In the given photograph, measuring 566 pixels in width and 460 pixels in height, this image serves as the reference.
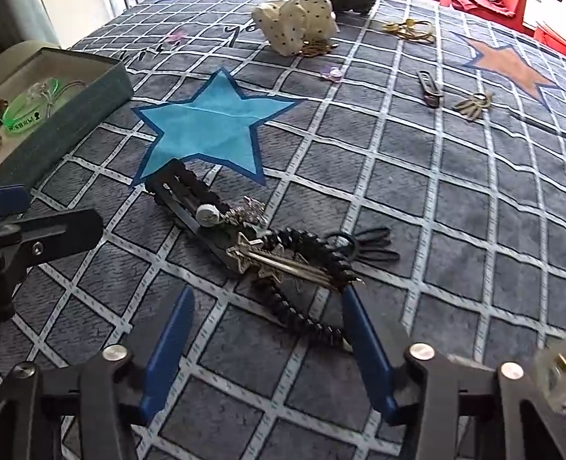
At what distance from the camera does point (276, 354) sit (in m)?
0.140

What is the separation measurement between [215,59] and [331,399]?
0.936 ft

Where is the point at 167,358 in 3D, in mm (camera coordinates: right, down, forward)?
(-32, 37, 83)

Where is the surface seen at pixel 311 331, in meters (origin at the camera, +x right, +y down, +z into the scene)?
(0.013, 0.044, 0.139)

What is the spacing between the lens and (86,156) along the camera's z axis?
21.3 cm

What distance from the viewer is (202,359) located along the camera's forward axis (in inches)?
5.44

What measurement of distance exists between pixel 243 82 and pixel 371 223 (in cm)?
16.0

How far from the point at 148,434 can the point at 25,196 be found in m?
0.159

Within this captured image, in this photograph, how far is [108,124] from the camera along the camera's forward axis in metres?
0.231

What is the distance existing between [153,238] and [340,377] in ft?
0.397

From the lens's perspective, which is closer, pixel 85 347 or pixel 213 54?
pixel 85 347

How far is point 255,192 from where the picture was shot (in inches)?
7.46

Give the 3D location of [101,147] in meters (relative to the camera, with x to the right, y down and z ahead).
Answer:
(-0.140, -0.062, 0.218)

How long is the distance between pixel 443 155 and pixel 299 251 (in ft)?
0.416

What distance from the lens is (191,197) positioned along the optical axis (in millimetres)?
177

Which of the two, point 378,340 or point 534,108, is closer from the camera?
point 378,340

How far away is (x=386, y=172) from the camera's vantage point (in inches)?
7.63

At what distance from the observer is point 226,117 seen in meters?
0.224

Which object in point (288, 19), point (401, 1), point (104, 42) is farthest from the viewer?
point (401, 1)

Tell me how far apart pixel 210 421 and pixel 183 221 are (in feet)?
0.341

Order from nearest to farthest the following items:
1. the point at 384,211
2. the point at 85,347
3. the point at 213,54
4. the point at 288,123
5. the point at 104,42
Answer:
the point at 85,347 → the point at 384,211 → the point at 288,123 → the point at 213,54 → the point at 104,42

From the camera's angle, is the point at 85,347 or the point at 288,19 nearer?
the point at 85,347

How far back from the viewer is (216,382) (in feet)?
0.436
